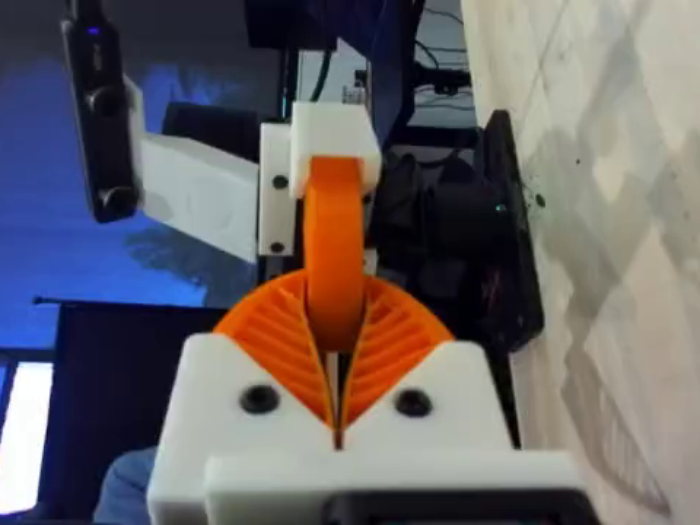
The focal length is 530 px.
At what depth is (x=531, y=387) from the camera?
1.305ft

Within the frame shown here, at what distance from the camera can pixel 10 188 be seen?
2532 mm

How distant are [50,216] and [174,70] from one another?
947mm

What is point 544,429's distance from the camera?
37.5 centimetres

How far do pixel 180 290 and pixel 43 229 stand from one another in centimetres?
73.2

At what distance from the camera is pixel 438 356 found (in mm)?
157

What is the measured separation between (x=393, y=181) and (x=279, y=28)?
1716 mm

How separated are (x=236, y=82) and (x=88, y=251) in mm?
1083

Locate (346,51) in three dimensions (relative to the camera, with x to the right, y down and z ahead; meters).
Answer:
(-0.019, -0.981, 2.466)

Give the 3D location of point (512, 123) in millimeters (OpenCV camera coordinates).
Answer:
(135, -117, 450)

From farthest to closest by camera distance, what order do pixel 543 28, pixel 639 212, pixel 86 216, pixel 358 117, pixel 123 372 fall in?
pixel 86 216 > pixel 123 372 > pixel 543 28 > pixel 639 212 > pixel 358 117

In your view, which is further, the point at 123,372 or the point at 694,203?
the point at 123,372

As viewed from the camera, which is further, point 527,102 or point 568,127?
point 527,102

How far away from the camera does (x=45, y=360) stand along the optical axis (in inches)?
90.41

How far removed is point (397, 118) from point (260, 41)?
1257mm

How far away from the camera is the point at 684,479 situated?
242 mm

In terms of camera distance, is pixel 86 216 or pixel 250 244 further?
pixel 86 216

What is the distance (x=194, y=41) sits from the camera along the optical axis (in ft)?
8.904

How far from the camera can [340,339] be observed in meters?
0.179

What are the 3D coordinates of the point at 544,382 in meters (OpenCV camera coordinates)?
(0.134, 0.083, 0.377)

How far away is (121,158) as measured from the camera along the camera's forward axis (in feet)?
1.032

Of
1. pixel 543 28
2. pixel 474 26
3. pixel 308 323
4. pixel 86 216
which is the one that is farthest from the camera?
pixel 86 216

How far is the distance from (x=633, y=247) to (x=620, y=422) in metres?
0.093
